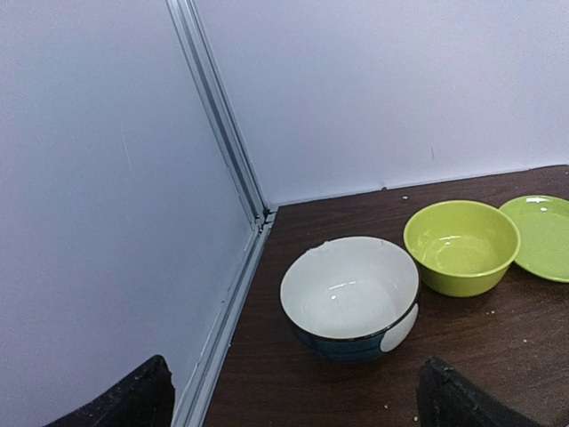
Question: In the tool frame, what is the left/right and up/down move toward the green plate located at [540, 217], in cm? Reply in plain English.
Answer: It's 30.3 centimeters to the right and 2.4 centimeters down.

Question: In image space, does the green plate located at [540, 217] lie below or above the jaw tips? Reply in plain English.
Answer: In the photo, the green plate located at [540, 217] is above the jaw tips.

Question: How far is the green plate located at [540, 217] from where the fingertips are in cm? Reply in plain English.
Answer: I estimate 36.3 centimeters.

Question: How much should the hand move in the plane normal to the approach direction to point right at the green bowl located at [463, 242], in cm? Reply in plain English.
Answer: In the tool frame, pointing the fingers straight at the green bowl located at [463, 242] calls for a shift of 18.1 centimeters to the right and 5.0 centimeters down.

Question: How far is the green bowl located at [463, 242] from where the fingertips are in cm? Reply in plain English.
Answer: I estimate 26.7 centimeters.

